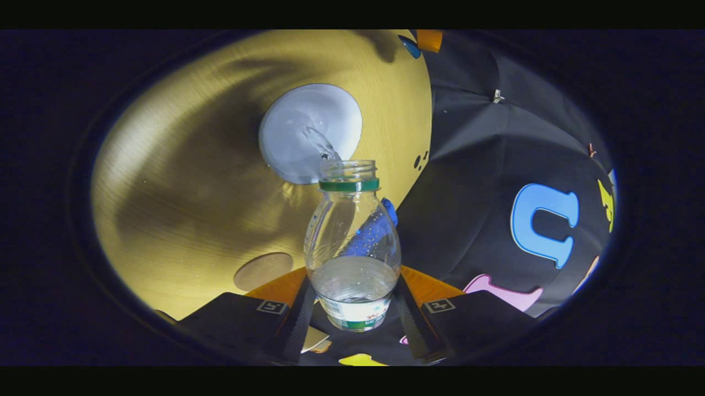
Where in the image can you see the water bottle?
(352, 247)

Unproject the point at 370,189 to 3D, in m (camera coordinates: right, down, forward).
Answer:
(0.011, -0.016, 0.094)

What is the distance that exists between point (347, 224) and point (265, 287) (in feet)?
0.232

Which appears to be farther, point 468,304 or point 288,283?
point 288,283

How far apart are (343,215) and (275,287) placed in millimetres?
68

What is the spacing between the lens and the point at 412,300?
86mm

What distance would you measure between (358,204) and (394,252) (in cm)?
4.0

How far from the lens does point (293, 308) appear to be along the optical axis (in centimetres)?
8.0

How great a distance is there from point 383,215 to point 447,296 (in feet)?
0.222

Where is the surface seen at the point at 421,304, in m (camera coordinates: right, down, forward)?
(0.038, 0.053, 0.079)

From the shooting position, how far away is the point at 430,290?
0.308 feet

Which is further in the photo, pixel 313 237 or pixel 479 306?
pixel 313 237

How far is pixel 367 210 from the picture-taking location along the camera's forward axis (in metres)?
0.096

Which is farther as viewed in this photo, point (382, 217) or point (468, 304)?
point (382, 217)

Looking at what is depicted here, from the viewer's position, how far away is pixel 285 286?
0.338 ft

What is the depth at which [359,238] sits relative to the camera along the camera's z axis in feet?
0.312

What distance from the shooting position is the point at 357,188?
9.1cm

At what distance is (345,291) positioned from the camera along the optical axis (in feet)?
0.327
